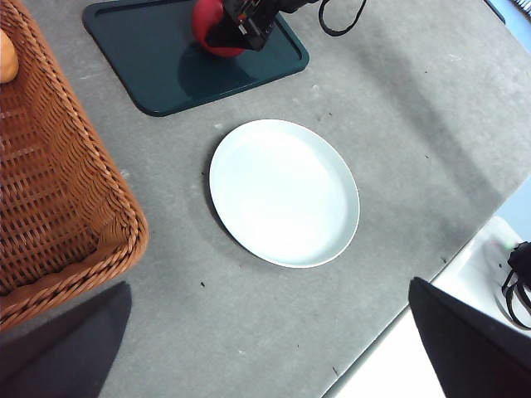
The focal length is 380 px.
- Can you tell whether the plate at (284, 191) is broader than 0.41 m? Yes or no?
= No.
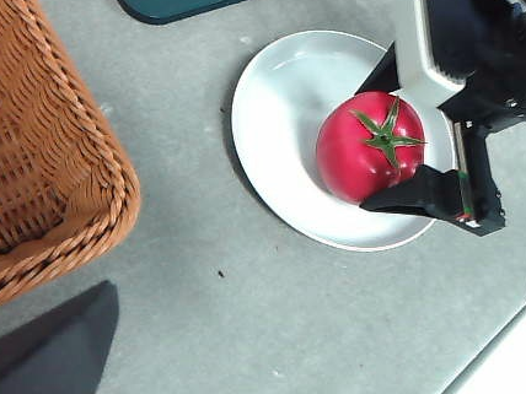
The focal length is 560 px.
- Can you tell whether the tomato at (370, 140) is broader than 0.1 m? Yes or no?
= No.
